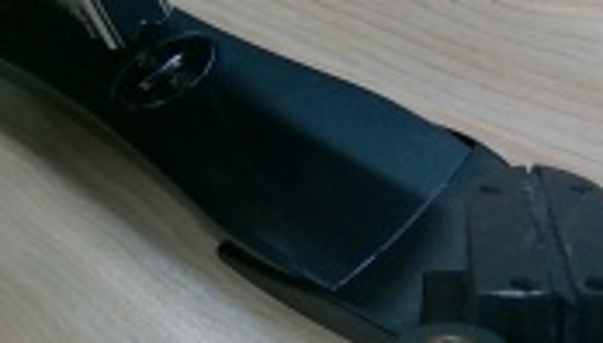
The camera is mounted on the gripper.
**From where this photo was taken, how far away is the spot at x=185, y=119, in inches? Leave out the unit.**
7.3

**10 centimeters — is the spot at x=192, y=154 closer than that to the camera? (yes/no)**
no

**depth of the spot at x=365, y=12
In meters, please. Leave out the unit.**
0.222

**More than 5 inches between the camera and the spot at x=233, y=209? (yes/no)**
yes

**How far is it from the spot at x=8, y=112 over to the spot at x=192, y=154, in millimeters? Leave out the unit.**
81

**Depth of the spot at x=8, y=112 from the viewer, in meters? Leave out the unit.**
0.234

